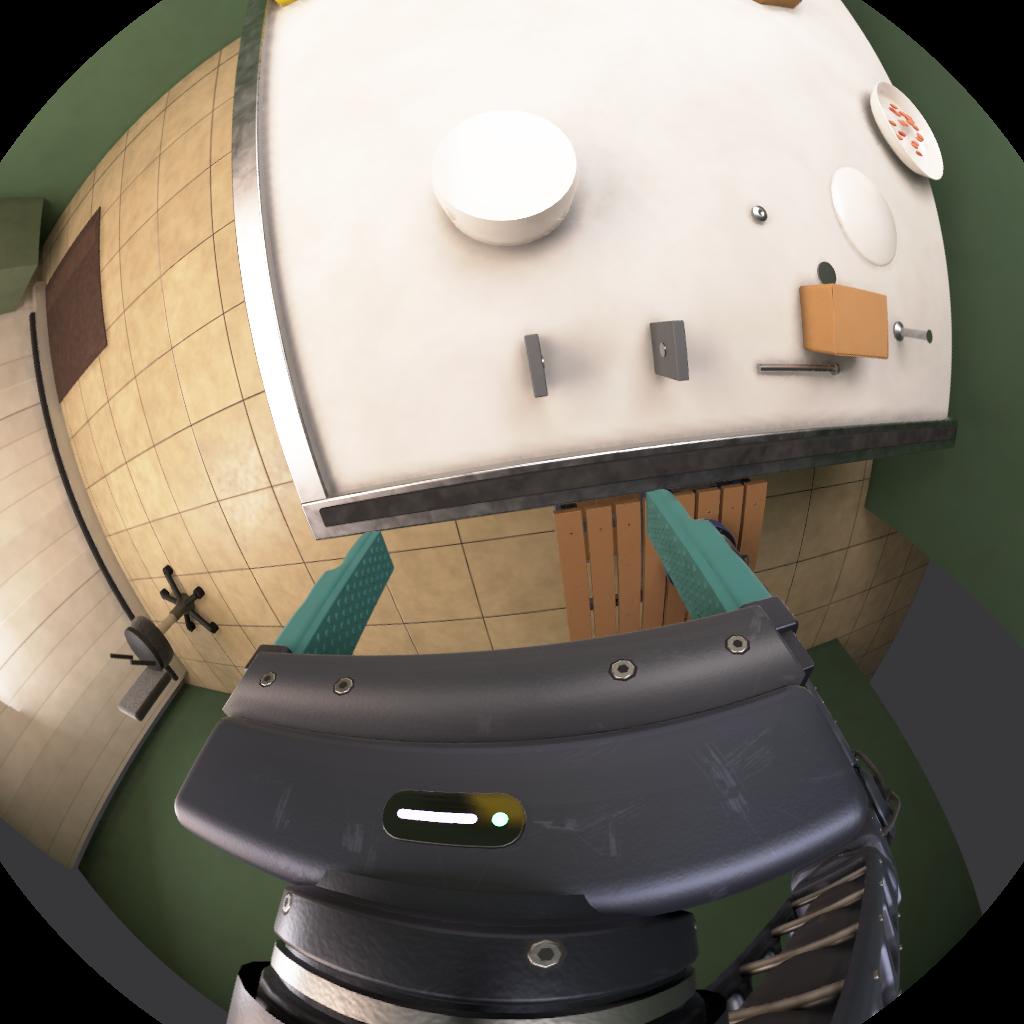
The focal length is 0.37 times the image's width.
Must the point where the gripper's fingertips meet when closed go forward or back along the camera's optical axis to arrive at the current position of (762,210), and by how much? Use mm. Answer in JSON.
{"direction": "forward", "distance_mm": 345}

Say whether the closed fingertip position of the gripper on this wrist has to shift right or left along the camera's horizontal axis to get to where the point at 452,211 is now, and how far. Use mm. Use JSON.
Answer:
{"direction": "left", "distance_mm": 101}

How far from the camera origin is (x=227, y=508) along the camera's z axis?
1.835 m

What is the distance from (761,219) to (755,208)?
1.12 inches

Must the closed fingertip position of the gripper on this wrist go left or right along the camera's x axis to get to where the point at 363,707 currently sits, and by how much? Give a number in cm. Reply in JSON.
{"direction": "left", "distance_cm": 2.6}

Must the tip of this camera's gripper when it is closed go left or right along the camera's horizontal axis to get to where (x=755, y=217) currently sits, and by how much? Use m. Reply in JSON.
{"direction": "right", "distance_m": 0.535}

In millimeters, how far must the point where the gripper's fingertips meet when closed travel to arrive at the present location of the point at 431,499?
669

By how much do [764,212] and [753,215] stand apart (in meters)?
0.031

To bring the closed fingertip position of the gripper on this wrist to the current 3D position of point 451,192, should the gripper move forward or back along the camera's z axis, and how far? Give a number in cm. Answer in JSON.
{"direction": "forward", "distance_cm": 29.9}

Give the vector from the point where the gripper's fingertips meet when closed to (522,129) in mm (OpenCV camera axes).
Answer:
(17, -651, 239)

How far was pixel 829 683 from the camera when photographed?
6.191 ft

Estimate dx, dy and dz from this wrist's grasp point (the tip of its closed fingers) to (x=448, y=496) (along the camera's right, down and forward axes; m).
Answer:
(-0.136, -0.042, 0.640)

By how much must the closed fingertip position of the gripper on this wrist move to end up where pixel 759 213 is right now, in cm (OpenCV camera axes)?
(54.2, -66.3, 35.0)

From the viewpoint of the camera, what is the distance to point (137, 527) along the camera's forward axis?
1.954 m

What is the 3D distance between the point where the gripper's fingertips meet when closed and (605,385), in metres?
0.662

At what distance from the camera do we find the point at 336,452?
2.646ft

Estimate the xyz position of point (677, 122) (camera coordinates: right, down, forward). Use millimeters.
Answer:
(361, -850, 434)

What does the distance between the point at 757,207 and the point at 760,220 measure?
0.032 meters

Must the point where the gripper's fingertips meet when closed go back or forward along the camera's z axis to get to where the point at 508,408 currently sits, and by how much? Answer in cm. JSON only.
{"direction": "forward", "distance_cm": 60.3}

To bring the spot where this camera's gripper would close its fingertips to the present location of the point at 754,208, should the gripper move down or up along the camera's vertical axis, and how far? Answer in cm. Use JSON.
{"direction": "up", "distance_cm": 67.4}
